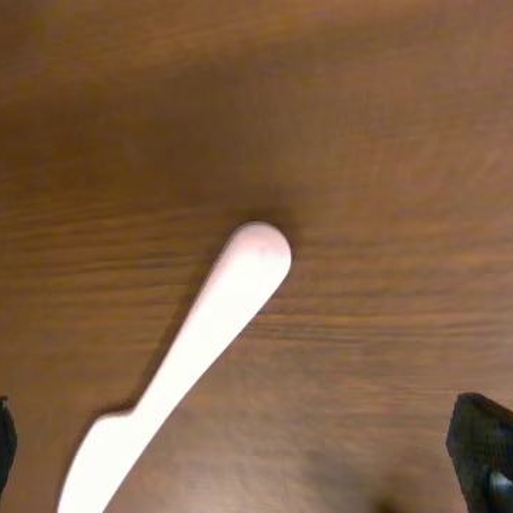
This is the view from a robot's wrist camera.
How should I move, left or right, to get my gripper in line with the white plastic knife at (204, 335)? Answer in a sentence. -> Compared with the jaws, the white plastic knife at (204, 335) is off to the left.
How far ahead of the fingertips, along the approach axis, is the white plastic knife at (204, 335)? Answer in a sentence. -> Looking down the gripper's axis, the fingertips are behind the white plastic knife at (204, 335) by 0.068 metres.
